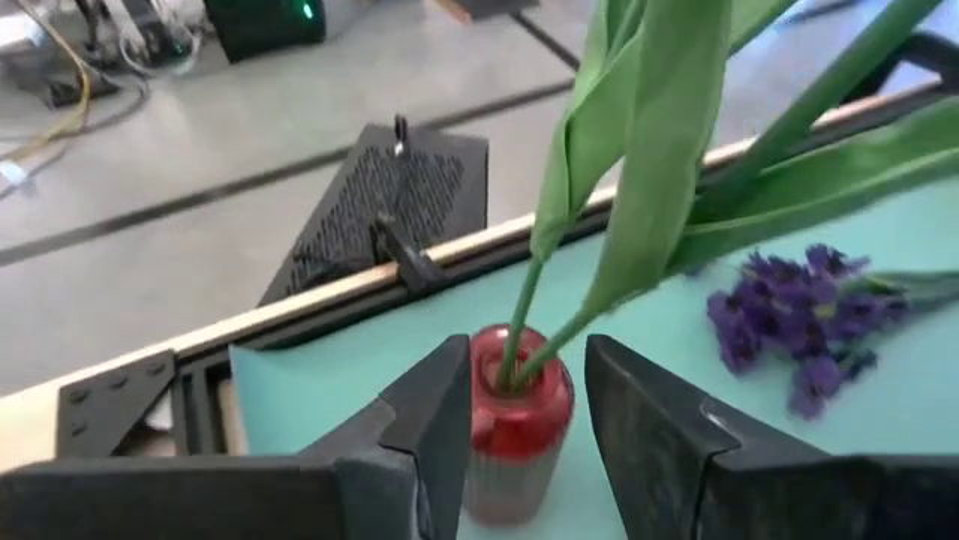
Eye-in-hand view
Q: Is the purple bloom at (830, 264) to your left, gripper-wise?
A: no
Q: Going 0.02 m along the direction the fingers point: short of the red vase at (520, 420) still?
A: yes
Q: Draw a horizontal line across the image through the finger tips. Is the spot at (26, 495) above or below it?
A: below
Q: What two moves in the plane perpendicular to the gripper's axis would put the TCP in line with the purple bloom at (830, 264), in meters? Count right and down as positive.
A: 0.201, 0.039
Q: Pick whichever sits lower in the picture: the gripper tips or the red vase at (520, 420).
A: the red vase at (520, 420)
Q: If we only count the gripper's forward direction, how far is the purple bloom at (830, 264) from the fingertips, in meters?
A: 0.183
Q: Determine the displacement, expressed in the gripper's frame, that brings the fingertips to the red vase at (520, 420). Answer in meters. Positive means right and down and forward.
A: 0.002, 0.044, 0.037
